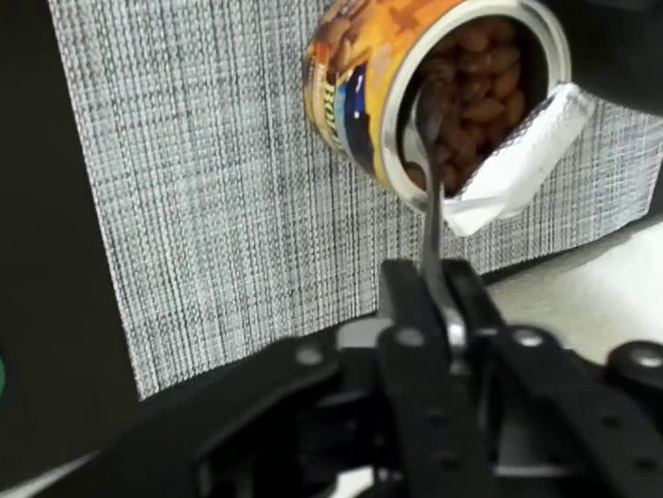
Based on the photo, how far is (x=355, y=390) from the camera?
12.3cm

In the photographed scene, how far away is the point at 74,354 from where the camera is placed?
297mm

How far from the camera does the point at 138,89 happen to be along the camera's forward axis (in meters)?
0.26

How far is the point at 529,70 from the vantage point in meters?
0.25

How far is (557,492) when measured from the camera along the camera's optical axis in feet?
0.31

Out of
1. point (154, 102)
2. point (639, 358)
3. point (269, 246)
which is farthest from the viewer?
point (269, 246)

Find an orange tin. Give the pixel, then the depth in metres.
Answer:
(387, 40), 0.225 metres

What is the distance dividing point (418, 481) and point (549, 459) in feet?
0.10

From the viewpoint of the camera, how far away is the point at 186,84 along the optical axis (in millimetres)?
264

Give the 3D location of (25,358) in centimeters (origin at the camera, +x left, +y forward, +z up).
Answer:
(12.4, 28.7, -4.4)

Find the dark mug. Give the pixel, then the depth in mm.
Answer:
[601,1], 248 mm

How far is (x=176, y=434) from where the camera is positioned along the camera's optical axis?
0.10 meters

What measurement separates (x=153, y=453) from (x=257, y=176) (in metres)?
0.21

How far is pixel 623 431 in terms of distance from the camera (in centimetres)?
9.8

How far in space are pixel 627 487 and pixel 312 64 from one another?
208mm

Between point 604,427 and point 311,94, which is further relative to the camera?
point 311,94

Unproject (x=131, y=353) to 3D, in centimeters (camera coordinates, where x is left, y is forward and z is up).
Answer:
(8.6, 30.8, -4.5)

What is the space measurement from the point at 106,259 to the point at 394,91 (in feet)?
0.45

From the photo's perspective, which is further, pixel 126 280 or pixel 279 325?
pixel 279 325

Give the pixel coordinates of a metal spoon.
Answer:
[433, 218]
